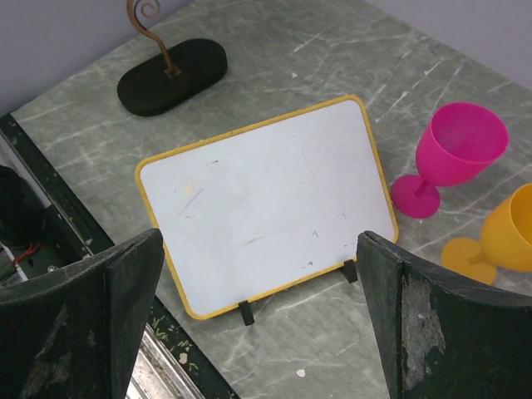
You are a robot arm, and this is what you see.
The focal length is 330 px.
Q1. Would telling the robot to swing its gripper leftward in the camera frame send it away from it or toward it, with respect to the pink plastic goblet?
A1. away from it

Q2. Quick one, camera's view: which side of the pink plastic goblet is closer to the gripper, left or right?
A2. left

